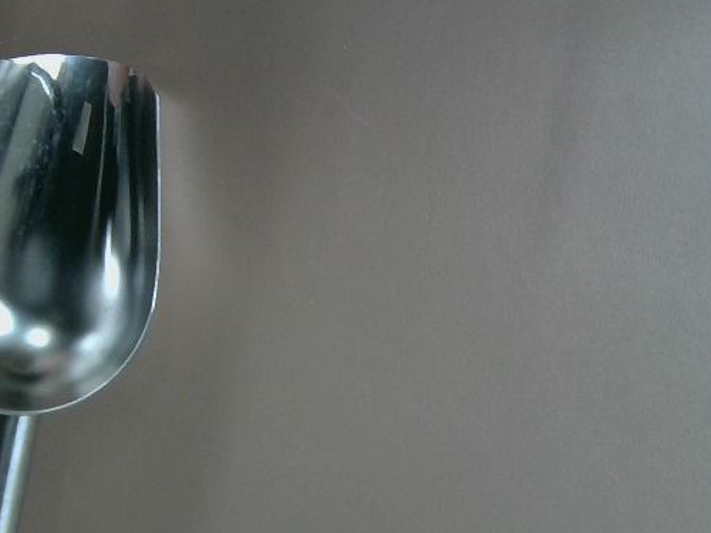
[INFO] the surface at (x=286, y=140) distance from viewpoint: 11.6 in
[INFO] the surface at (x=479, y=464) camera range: 12.5 in
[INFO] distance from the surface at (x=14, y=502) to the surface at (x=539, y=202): 10.0 in
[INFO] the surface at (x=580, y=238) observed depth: 11.9 in
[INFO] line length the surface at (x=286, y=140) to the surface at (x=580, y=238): 5.6 in
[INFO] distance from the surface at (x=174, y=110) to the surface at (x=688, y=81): 9.2 in
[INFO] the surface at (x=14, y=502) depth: 10.4 in
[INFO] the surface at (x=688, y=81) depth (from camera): 11.6 in
